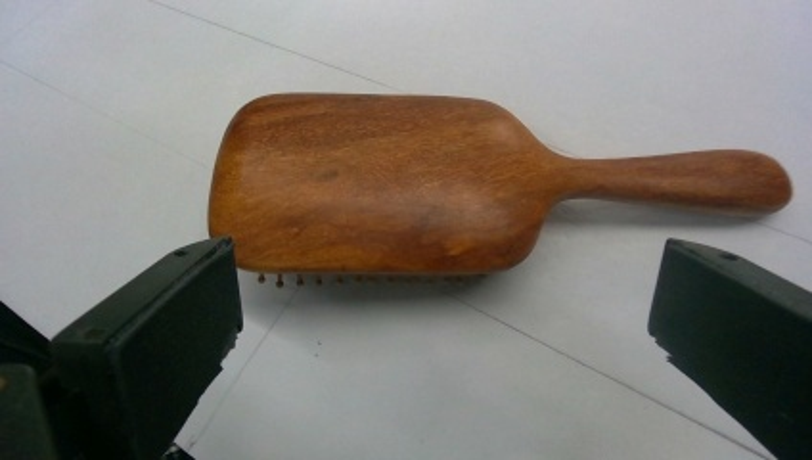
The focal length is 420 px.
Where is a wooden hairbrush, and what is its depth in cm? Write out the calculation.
Position in the image: (383, 181)
Edges: (212, 189), (786, 173)
Apparent size = √((786 - 212)² + (189 - 173)²) = 574 px
Real size ≈ 23.5 cm
Distance = focal length · real size / apparent size = 420 · 23.5 / 574 = 17.2 cm
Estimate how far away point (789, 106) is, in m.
0.211
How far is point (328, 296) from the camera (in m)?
0.191
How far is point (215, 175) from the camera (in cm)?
16.1
